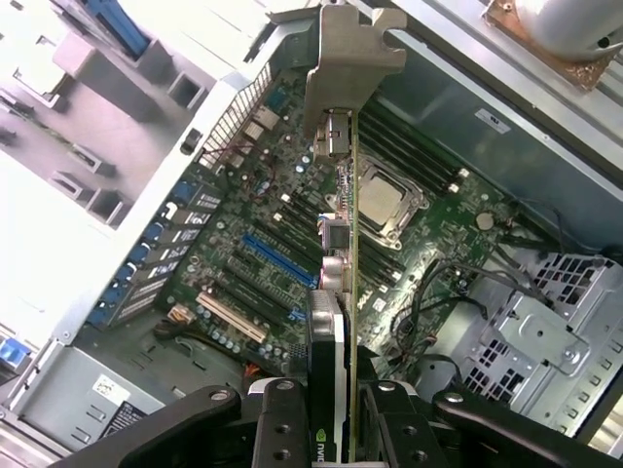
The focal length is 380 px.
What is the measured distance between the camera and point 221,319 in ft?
1.405

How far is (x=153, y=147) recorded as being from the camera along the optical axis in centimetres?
43.6

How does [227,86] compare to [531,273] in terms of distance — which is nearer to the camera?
[227,86]

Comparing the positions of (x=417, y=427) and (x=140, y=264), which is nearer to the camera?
(x=417, y=427)

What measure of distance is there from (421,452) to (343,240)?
77 millimetres

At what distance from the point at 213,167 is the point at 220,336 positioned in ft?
0.609

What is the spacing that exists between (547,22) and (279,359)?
482 mm

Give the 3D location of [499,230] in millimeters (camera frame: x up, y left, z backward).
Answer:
(9, -217, -438)

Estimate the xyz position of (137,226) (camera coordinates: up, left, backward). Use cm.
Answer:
(0.9, 12.5, -27.6)

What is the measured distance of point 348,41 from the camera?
0.104m

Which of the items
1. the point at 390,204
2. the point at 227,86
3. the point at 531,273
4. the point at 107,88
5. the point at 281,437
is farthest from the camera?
the point at 531,273

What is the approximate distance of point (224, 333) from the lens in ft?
1.406

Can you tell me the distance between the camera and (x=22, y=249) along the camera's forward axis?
0.439m

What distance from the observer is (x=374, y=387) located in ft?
0.353

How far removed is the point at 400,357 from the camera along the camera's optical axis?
429 millimetres

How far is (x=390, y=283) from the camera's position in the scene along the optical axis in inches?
16.95

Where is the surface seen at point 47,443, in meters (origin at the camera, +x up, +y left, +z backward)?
(-0.151, 0.195, -0.281)

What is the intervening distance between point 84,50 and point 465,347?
48.2 cm

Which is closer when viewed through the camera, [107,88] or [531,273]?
[107,88]

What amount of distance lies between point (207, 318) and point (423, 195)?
27.8cm

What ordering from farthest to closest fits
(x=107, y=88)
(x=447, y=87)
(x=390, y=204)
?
(x=390, y=204), (x=107, y=88), (x=447, y=87)

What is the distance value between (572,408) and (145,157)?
514 mm

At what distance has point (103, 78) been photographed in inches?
12.90
